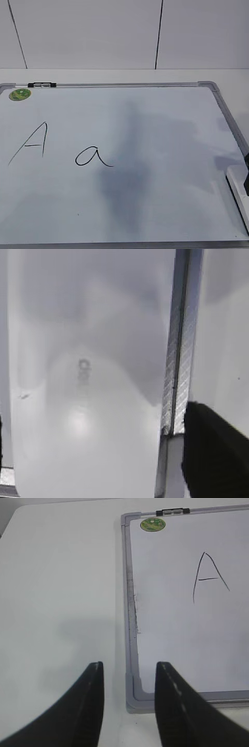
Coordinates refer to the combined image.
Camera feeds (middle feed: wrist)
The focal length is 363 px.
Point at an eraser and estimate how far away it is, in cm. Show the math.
Pixel: (89, 357)
Opposite edges: (10, 352), (164, 365)
Apparent span = √((164 − 10)² + (365 − 352)²) = 155 px
Physical span ≈ 6.5 cm
Distance from the camera = focal length × physical span ÷ apparent span = 363 × 6.5 ÷ 155 = 15.2 cm
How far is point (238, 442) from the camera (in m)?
0.091
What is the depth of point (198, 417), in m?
0.105
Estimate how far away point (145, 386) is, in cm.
14.9
